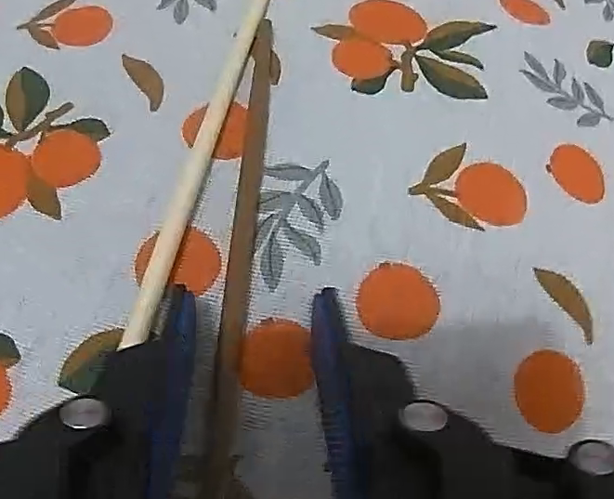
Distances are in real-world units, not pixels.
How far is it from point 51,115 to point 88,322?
0.220 ft

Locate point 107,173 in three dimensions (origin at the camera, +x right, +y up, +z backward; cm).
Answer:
(-5.4, 2.0, -14.7)

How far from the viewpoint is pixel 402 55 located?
7.06 inches

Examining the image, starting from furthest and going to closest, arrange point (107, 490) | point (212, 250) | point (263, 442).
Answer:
point (212, 250), point (263, 442), point (107, 490)

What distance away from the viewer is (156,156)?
15.2 centimetres

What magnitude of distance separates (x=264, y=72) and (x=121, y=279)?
0.078 metres

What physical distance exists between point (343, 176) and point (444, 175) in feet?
0.097

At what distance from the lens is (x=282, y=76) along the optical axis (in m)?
0.169

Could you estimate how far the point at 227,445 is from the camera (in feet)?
0.391

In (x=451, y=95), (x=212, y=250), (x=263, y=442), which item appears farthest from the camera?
(x=451, y=95)

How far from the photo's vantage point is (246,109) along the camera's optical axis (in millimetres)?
162

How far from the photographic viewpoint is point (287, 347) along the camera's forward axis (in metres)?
0.131

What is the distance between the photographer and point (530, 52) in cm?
18.7

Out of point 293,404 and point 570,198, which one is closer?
point 293,404

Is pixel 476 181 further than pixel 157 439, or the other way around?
pixel 476 181

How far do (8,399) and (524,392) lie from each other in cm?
12.2

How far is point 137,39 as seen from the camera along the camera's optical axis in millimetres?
171

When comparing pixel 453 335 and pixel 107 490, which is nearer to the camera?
pixel 107 490

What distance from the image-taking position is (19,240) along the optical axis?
135 millimetres

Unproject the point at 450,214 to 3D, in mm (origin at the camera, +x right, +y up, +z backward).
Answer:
(39, 9, -152)

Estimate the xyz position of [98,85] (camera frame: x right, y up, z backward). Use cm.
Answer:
(-6.3, 4.9, -16.1)

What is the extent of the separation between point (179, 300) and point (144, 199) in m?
0.036

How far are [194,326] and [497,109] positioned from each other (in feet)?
0.380
